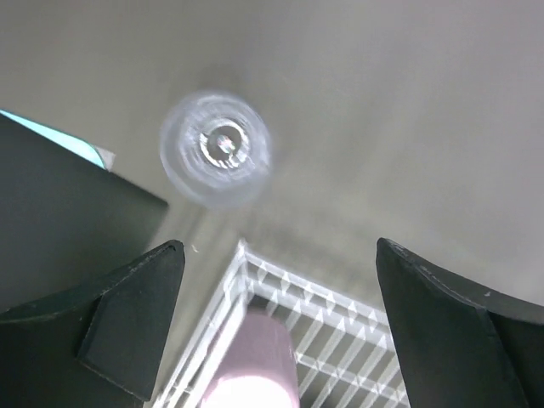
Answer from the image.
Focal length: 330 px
the surface at 464,271 camera distance:
15.5 in
the surface at 187,354 camera distance:
15.4 in
the surface at 376,168 camera distance:
14.0 in
the surface at 406,229 camera distance:
14.7 in
the surface at 180,223 camera distance:
13.9 in
the surface at 373,196 camera distance:
14.3 in
the surface at 272,215 depth from viewpoint:
14.1 in
dist the surface at 373,196 to the surface at 272,215:
4.4 in
